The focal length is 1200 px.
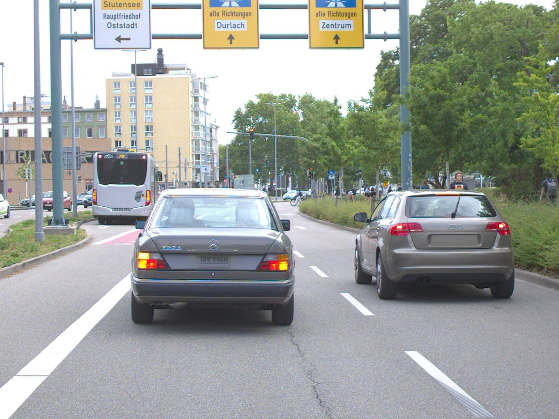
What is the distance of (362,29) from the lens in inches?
1449

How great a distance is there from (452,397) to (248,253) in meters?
3.25

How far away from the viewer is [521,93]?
217 feet

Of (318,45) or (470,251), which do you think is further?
(318,45)

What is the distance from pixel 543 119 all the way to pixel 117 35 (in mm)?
32171

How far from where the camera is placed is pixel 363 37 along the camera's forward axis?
36.8 m

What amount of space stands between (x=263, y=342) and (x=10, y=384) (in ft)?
9.73

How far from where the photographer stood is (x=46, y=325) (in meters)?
12.4

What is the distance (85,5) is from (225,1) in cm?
420

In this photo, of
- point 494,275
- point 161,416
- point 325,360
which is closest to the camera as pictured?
point 161,416

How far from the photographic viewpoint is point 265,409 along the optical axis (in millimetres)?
8042

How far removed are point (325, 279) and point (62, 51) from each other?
753 inches

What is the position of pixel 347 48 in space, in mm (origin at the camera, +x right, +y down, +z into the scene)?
(2095, -4922, 36779)

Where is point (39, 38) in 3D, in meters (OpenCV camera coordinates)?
(-7.14, -5.06, 35.58)

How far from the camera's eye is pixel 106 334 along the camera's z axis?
11762mm

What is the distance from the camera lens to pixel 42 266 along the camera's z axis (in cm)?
2127

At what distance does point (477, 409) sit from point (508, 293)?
7.54 meters

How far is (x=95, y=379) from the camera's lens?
29.9ft

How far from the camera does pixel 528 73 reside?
5790 centimetres

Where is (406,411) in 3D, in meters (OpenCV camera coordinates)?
(0.84, 1.33, 7.94)

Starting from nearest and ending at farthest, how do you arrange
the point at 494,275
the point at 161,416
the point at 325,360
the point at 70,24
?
the point at 161,416, the point at 325,360, the point at 494,275, the point at 70,24

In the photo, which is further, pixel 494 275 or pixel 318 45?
pixel 318 45

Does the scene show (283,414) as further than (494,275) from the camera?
No
